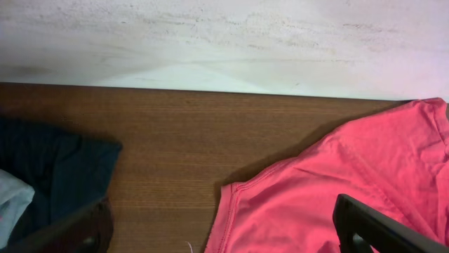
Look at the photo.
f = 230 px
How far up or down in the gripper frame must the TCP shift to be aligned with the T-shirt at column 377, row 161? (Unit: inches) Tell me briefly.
Go 4.3 in down.
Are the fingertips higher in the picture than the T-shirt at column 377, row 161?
No.
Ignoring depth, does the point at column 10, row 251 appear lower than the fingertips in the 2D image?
Yes.
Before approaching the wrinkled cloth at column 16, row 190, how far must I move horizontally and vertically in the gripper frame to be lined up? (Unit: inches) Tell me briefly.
Go 7.1 in to the left and 2.5 in down.
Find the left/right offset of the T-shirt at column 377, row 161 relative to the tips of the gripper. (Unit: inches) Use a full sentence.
Taken left-right from the claw, the T-shirt at column 377, row 161 is located 8.4 in to the right.
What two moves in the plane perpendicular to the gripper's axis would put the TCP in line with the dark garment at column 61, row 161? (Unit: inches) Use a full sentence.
The gripper should go 6.2 in to the left and 2.1 in down.
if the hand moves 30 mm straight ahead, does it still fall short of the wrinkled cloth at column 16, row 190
Yes
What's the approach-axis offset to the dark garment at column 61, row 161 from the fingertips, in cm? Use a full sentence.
The approach-axis offset between the TCP and the dark garment at column 61, row 161 is 10.9 cm.
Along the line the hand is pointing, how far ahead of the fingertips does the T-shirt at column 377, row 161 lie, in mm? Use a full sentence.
The remaining forward travel before the fingers are even with the T-shirt at column 377, row 161 is 191 mm.
